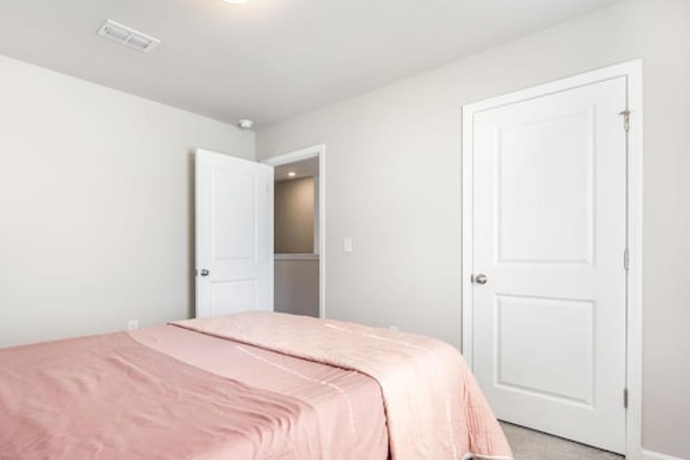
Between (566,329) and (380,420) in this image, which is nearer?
(380,420)

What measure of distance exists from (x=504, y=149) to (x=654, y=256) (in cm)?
99

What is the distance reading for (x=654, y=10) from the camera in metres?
2.06

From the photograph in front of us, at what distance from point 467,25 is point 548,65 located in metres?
0.54

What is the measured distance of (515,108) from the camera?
8.12ft

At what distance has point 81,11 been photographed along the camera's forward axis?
6.82 ft

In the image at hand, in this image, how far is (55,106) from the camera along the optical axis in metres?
2.73

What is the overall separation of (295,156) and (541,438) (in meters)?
2.97

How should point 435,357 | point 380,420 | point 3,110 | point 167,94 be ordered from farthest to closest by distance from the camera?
point 167,94 > point 3,110 > point 435,357 > point 380,420

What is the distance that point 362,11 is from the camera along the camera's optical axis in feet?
7.10

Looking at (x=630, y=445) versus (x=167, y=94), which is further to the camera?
(x=167, y=94)

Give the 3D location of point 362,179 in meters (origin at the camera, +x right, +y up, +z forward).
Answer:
(0.14, 0.41, 3.23)

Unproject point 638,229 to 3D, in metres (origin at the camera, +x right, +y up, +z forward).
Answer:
(1.50, 0.00, 2.03)

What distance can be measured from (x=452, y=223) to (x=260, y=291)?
205 cm

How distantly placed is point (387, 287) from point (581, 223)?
1.38 m

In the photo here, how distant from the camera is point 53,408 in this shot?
966 mm

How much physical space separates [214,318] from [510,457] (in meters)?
1.66

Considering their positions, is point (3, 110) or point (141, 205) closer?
point (3, 110)

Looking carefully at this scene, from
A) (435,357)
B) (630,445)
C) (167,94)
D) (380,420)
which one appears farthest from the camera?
(167,94)

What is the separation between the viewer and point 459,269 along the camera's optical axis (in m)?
2.65

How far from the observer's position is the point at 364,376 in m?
1.25

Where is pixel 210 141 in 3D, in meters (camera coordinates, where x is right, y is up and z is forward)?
(-1.34, 0.87, 3.74)

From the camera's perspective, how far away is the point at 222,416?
0.93 m
